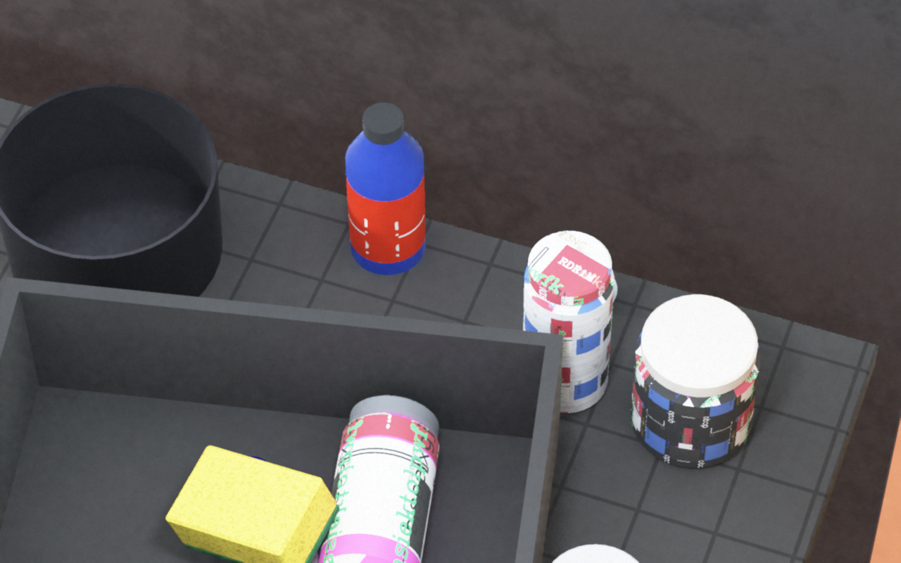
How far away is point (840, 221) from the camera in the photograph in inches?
91.95

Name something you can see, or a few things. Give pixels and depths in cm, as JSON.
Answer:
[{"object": "bottle", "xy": [386, 193], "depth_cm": 210.4}, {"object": "jar", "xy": [383, 483], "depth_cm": 198.1}]

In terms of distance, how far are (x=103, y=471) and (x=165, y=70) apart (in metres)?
0.537

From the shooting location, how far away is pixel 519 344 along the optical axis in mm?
1996

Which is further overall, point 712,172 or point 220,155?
point 220,155

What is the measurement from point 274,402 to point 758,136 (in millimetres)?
473

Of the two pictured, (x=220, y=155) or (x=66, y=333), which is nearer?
(x=66, y=333)

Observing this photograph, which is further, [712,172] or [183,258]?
[712,172]

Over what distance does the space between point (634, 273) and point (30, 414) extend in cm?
61.9

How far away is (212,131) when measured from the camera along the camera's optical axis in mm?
2546

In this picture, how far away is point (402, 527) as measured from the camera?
1.967 meters

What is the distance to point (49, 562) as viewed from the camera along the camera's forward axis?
2025 mm

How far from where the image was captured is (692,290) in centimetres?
247.7

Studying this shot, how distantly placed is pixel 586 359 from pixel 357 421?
0.171 m

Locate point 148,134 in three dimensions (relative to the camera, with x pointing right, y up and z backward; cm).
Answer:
(-23.5, 11.4, -221.2)

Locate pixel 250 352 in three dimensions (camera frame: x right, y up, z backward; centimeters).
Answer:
(-14.4, -5.1, -204.8)

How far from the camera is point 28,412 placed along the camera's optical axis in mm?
2093

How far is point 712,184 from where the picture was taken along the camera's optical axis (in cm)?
235.6
